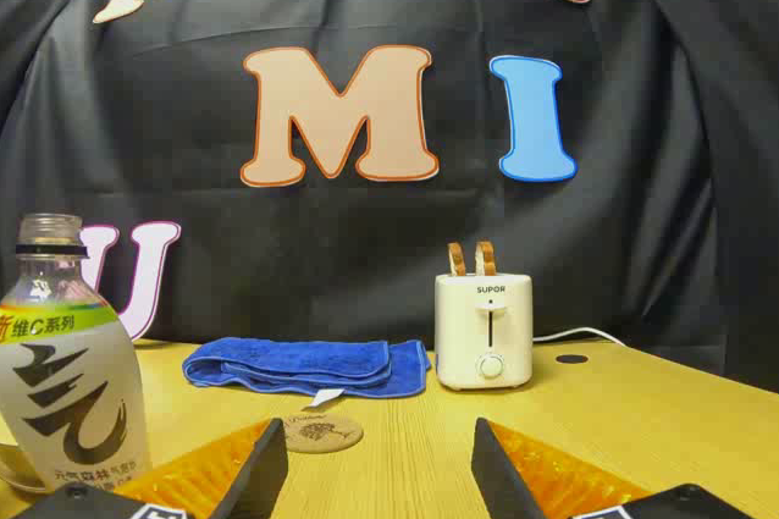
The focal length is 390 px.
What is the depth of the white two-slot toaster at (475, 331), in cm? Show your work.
Physical size ≈ 11.4 cm
Edges: (435, 331), (531, 331)
Size in the image = 531 - 435 = 96 px
Depth = focal length · physical size / size in the image = 390 · 11.4 / 96 = 46.3 cm
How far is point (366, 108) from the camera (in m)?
0.649
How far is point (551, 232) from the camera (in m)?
0.639
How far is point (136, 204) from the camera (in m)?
0.656
